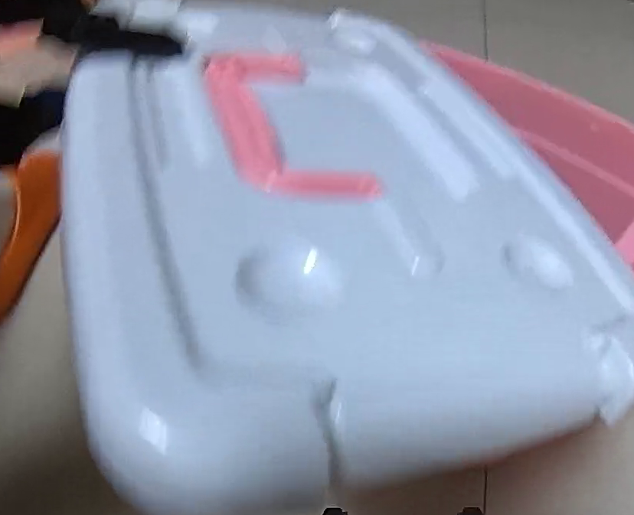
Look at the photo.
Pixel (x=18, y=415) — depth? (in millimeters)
357 mm
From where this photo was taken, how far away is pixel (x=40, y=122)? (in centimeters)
21 cm
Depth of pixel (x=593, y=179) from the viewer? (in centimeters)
29 cm
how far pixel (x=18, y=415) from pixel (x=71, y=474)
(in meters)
0.07 m
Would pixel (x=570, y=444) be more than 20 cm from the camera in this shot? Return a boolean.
true
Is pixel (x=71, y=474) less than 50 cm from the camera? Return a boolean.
true
